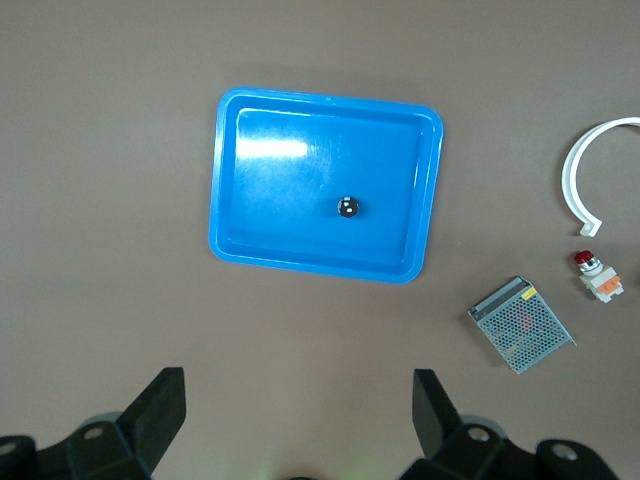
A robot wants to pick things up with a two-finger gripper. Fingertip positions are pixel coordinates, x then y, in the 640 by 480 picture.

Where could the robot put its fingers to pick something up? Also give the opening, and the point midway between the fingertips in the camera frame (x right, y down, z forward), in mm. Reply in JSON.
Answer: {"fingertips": [[331, 207], [363, 204]], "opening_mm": 50, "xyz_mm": [37, -58, 592]}

